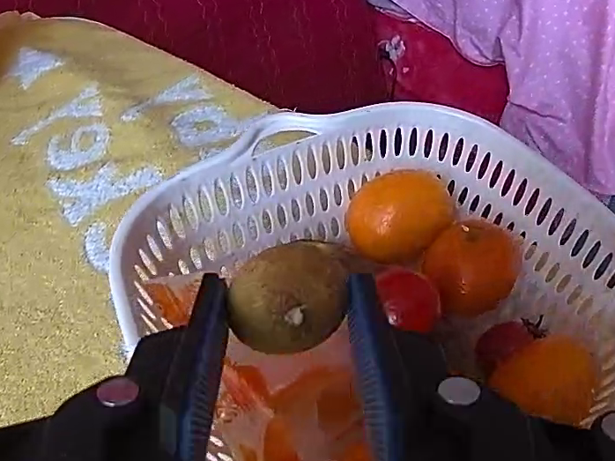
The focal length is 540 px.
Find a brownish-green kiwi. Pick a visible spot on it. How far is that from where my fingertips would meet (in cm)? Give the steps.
Where the fingertips would meet: pixel (285, 292), depth ≈ 13.1 cm
Brownish-green kiwi: pixel (285, 293), depth ≈ 11.4 cm
Ahead = object depth - fingertip depth = 11.4 - 13.1 = -1.7 cm
Right of the fingertips ≈ 0.0 cm
Down from the fingertips ≈ -0.4 cm
Total distance = √(ahead² + right² + down²) = √((-1.7)² + 0.0² + (-0.4)²) = 1.7 cm
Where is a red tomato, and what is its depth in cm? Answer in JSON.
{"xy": [407, 293], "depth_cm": 17.6}
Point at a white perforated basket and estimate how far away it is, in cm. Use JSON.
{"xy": [255, 194], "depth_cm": 21.9}
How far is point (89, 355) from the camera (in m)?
0.218
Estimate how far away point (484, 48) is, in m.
1.035
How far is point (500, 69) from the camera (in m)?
1.017
